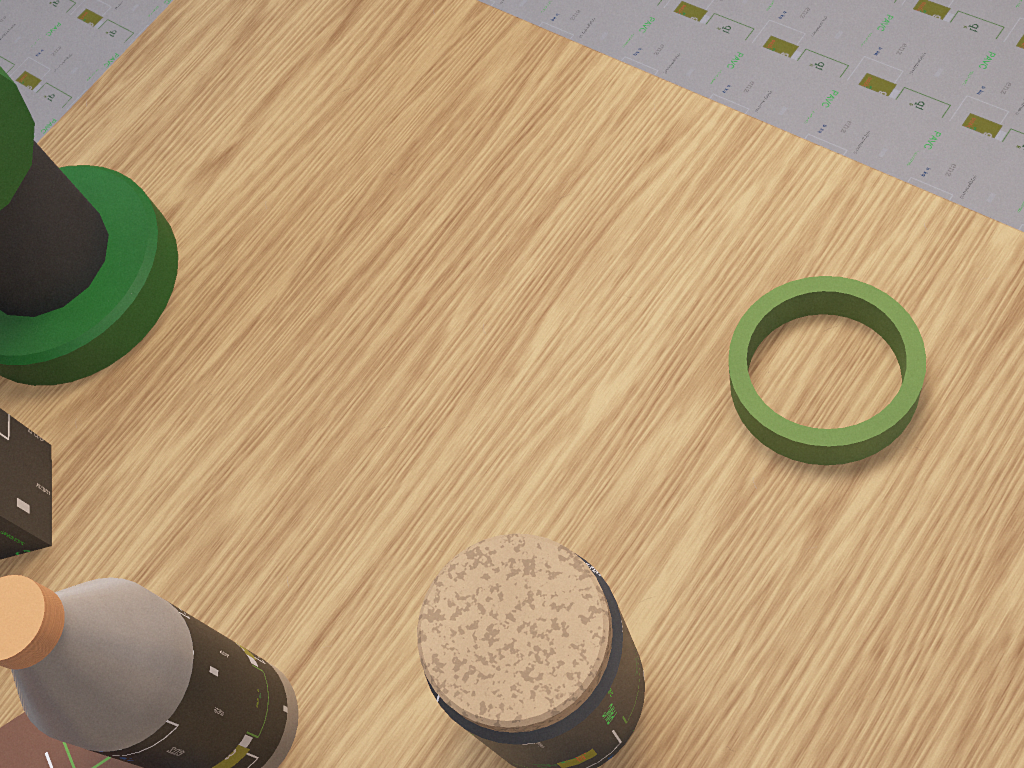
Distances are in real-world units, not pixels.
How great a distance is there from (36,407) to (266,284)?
152 millimetres

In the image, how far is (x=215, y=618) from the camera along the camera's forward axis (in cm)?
60.3

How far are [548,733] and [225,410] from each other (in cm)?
29.9

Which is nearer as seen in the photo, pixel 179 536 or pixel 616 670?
pixel 616 670

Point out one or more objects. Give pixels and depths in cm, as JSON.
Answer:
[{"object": "bottle", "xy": [141, 678], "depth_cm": 43.8}]

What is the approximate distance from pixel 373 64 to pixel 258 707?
41.8 cm

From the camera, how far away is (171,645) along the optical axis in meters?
0.451

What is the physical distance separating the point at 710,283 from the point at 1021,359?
160 millimetres

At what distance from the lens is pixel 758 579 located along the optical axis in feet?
1.828

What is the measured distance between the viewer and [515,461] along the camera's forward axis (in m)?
0.609

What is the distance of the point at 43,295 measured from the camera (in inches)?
25.80

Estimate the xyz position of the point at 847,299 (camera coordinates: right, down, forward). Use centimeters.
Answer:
(17.0, -4.3, 59.2)

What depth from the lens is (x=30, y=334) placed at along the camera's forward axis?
0.664 meters

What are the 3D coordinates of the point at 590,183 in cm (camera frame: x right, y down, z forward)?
(4.5, -11.6, 67.7)

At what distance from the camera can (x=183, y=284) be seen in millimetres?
703

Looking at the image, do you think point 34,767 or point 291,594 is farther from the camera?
point 291,594

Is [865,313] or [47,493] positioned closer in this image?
[865,313]

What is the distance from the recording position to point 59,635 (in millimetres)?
409
